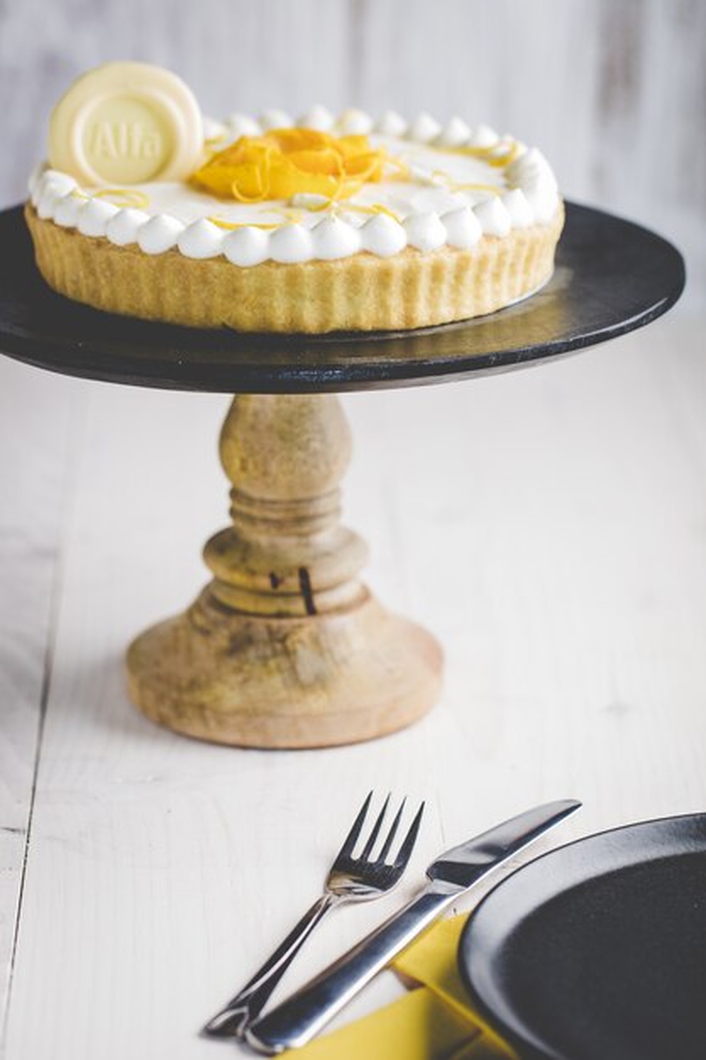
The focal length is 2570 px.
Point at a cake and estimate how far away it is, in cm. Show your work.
Position in the image: (285, 210)
Edge pixels: (31, 190), (554, 236)
Apparent span = sqrt((554 - 31)^2 + (236 - 190)^2) = 525 px
Physical span ≈ 22.9 cm
Depth = focal length * physical span / apparent span = 2570 * 22.9 / 525 = 112.1 cm
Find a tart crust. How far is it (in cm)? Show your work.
Position in the image: (295, 285)
Edge pixels: (46, 280), (544, 280)
Apparent span = 544 - 46 = 498 px
Physical span ≈ 21.0 cm
Depth = focal length * physical span / apparent span = 2570 * 21.0 / 498 = 108.4 cm
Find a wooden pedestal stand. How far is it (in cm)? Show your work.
Position in the image: (286, 605)
Edge pixels: (283, 744), (286, 398)
Apparent span = sqrt((286 - 283)^2 + (744 - 398)^2) = 346 px
Physical span ≈ 15.9 cm
Depth = focal length * physical span / apparent span = 2570 * 15.9 / 346 = 118.1 cm
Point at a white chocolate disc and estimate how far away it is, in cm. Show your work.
Position in the image: (126, 126)
Edge pixels: (49, 131), (202, 122)
Apparent span = sqrt((202 - 49)^2 + (131 - 122)^2) = 153 px
Physical span ≈ 7.0 cm
Depth = focal length * physical span / apparent span = 2570 * 7.0 / 153 = 117.6 cm
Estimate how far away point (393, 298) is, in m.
1.082
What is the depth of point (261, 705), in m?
1.165
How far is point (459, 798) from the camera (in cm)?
112.2
